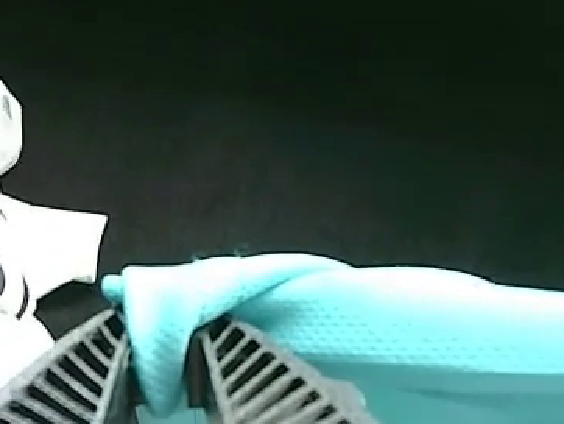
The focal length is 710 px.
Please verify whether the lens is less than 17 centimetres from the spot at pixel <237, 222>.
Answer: No
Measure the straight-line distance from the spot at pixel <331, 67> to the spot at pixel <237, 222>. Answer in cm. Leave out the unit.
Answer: 12.7
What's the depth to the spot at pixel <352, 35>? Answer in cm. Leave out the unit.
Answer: 46.9
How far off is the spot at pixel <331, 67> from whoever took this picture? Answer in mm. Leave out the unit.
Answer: 455
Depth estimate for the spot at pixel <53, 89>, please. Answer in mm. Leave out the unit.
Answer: 440
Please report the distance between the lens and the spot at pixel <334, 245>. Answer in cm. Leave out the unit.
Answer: 39.2
